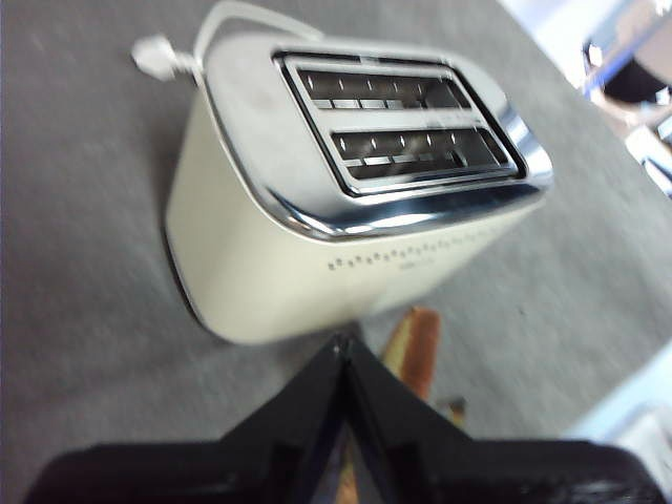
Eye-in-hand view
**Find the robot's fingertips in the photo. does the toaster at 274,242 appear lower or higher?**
The toaster at 274,242 is higher in the photo.

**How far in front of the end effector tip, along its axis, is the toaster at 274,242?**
About 129 millimetres, forward only.

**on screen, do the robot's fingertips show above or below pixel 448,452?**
In the photo, the robot's fingertips are above pixel 448,452.

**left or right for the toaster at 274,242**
The answer is left.

